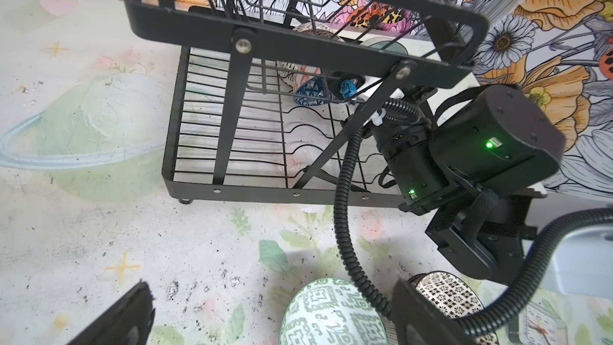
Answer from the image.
fingertip offset to the grey-green patterned bowl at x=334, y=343:
74 millimeters to the right; 224 millimeters down; 104 millimeters forward
